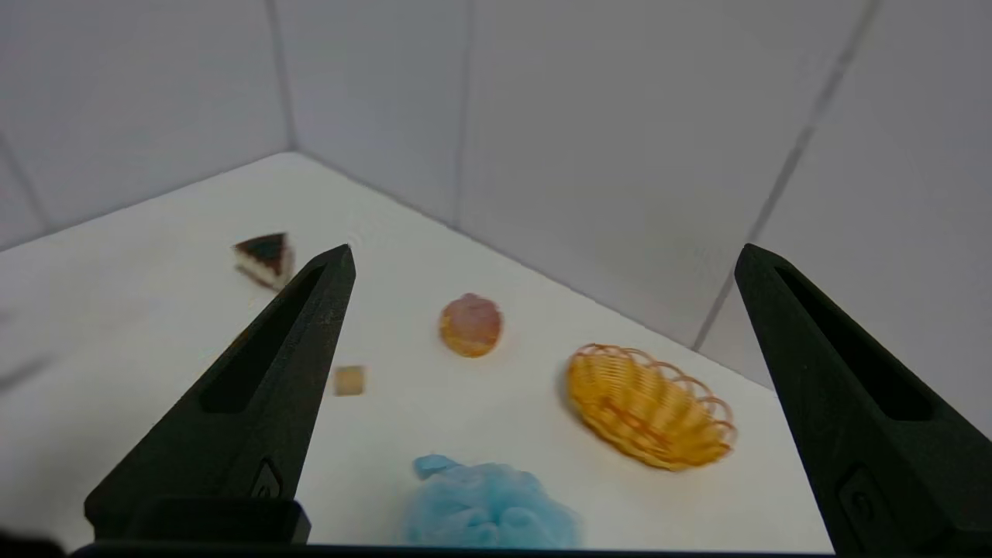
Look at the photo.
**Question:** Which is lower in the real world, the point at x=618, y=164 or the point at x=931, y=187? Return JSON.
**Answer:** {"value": "point at x=618, y=164"}

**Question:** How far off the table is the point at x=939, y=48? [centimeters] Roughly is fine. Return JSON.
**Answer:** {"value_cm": 39}

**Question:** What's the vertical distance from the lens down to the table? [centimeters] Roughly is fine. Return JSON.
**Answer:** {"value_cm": 46}

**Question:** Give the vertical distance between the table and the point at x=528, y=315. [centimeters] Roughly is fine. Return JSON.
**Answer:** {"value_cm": 0}

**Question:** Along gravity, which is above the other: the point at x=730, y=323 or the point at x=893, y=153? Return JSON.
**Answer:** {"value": "point at x=893, y=153"}

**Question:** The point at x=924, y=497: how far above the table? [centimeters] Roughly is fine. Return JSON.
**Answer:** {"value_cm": 41}

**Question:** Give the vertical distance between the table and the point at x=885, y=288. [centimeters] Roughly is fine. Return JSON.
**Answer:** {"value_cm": 19}

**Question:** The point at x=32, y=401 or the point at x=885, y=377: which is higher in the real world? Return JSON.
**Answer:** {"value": "point at x=885, y=377"}

